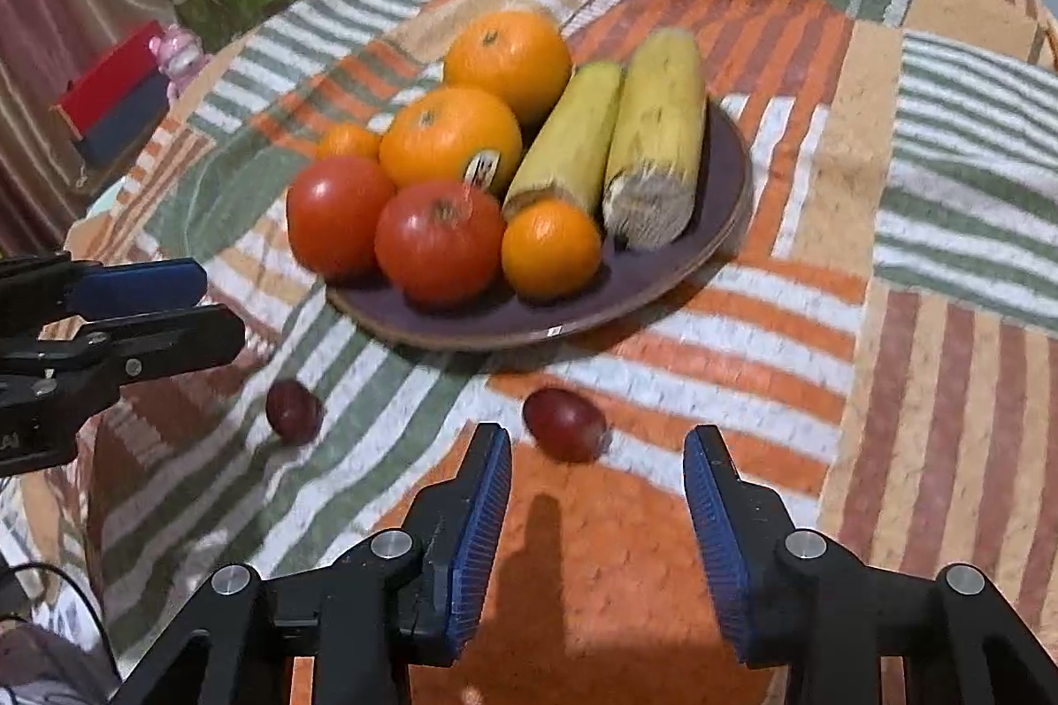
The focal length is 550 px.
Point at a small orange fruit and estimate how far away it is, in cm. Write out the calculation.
Pixel: (552, 248)
Edge pixels: (503, 273), (596, 227)
Apparent size = √((596 − 503)² + (273 − 227)²) = 104 px
Actual size ≈ 3.5 cm
Depth = focal length × actual size ÷ apparent size = 550 × 3.5 ÷ 104 = 18.5 cm
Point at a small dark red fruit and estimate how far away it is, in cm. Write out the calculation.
Pixel: (566, 424)
Edge pixels: (525, 399), (603, 451)
Apparent size = √((603 − 525)² + (451 − 399)²) = 94 px
Actual size ≈ 2.8 cm
Depth = focal length × actual size ÷ apparent size = 550 × 2.8 ÷ 94 = 16.4 cm
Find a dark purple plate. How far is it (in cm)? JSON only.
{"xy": [631, 279], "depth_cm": 18.8}
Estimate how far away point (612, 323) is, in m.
0.19
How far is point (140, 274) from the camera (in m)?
0.14
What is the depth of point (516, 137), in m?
0.22
